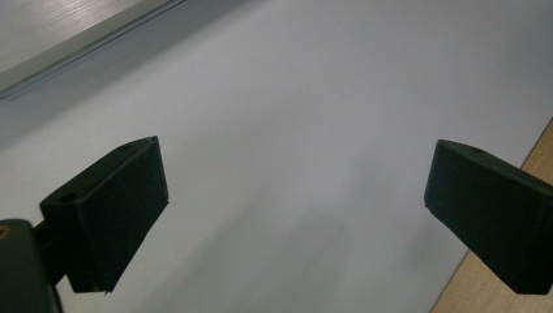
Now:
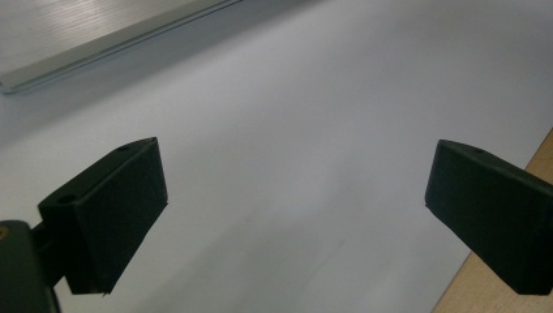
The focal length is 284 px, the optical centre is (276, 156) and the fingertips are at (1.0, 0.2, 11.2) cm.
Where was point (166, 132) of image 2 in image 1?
[159, 126]
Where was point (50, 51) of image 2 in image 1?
[31, 52]
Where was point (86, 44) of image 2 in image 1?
[68, 41]
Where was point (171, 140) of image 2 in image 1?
[164, 134]
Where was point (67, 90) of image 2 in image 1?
[54, 91]
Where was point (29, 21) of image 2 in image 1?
[9, 22]
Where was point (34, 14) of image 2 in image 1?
[14, 15]
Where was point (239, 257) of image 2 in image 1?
[239, 248]
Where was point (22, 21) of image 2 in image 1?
[2, 23]
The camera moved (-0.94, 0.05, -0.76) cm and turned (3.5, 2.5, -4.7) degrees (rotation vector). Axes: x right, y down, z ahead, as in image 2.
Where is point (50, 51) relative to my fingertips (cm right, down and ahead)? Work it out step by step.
In image 1: (31, 52)
Lens distortion: small
With the camera's turn undone = (31, 52) rotated by (-3.5, -2.5, 4.7) degrees = (24, 47)
Shift in x = 24 - 50 = -26 px
Pixels from centre = 24 - 276 = -252 px
Depth = (focal length * move right - pixels from centre * move ahead) / shift = (284 * (-0.94) - (-252) * (-0.76)) / (-26) = (-266.96 - 191.52) / (-26) = -458.48 / (-26) = 17.6 cm
Right of the camera ≈ -14.2 cm
Down from the camera ≈ -6.6 cm
Offset = (right, down, depth) - fingertips = (-14.2, -6.6, 17.6) - (1.0, 0.2, 11.2) = (-15.2, -6.8, 6.4) cm
Would closing now pinch that exact spot? no
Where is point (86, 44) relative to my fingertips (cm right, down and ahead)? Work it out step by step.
In image 1: (68, 41)
Lens distortion: small
With the camera's turn undone = (68, 41) rotated by (-3.5, -2.5, 4.7) degrees = (63, 40)
Shift in x = 63 - 86 = -23 px
Pixels from centre = 63 - 276 = -213 px
Depth = (focal length * move right - pixels from centre * move ahead) / shift = (284 * (-0.94) - (-213) * (-0.76)) / (-23) = (-266.96 - 161.88) / (-23) = -428.84 / (-23) = 18.6 cm
Right of the camera ≈ -12.6 cm
Down from the camera ≈ -7.5 cm
Offset = (right, down, depth) - fingertips = (-12.6, -7.5, 18.6) - (1.0, 0.2, 11.2) = (-13.6, -7.7, 7.4) cm
Would closing now pinch that exact spot? no
